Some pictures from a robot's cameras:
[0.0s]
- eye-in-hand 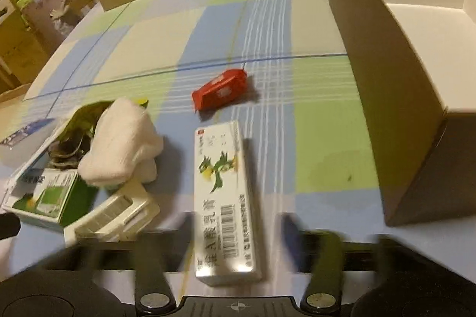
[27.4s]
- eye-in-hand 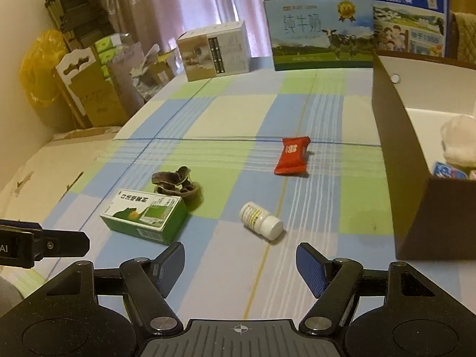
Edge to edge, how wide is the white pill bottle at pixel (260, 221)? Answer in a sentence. A grasp on the white pill bottle at pixel (260, 221) requires a jaw opening of about 1.1 in.
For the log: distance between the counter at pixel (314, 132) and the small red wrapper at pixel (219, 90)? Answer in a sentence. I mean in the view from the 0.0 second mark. The distance of the counter at pixel (314, 132) from the small red wrapper at pixel (219, 90) is about 3.8 in.
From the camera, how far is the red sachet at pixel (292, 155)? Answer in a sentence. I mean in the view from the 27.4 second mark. As far as I can tell, the red sachet at pixel (292, 155) is 14.0 in from the camera.
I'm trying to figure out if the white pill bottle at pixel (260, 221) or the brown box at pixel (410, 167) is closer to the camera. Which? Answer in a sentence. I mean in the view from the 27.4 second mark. Of the white pill bottle at pixel (260, 221) and the brown box at pixel (410, 167), the shallower in depth is the brown box.
